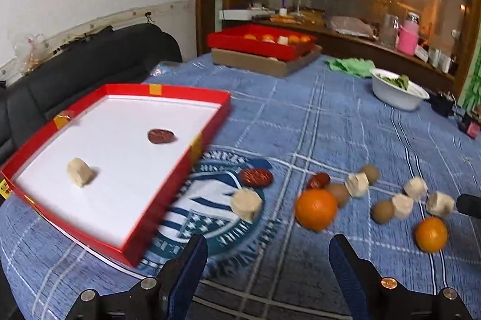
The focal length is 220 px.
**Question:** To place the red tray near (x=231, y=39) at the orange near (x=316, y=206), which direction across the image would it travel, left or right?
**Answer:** Right.

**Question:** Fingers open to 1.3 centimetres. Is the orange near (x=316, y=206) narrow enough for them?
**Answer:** No.

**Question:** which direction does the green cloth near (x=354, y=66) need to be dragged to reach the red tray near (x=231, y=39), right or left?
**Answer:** Left.

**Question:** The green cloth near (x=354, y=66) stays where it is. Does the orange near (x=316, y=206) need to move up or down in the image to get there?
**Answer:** Up.

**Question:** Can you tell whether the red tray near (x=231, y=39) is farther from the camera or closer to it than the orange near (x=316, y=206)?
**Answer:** Farther.

